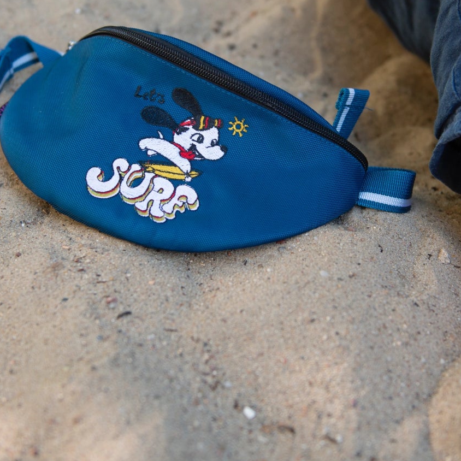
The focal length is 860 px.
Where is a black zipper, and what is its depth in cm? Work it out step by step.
Pixel: (226, 82)
Endpoints: (94, 29), (368, 161)
Apparent size = √((368 - 94)² + (161 - 29)²) = 304 px
Physical size ≈ 17.1 cm
Depth = focal length · physical size / apparent size = 860 · 17.1 / 304 = 48.4 cm
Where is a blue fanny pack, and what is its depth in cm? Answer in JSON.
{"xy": [164, 142], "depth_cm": 47.5}
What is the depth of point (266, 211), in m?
0.468
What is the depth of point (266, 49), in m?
0.648
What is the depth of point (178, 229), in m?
0.461
